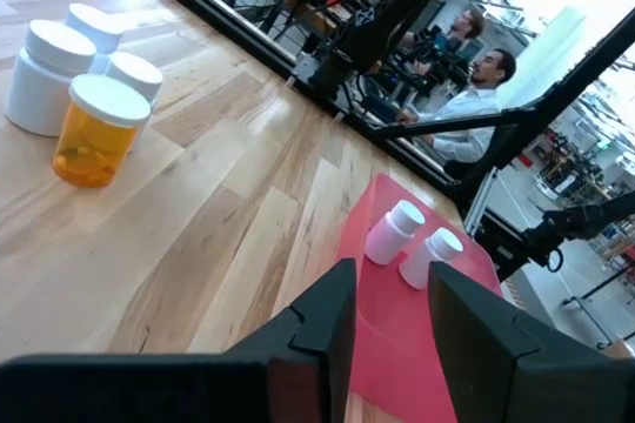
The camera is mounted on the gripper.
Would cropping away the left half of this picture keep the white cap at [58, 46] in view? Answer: no
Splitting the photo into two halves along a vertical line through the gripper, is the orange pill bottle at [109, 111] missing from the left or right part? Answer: right
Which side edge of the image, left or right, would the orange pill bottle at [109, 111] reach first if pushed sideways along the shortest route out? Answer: left
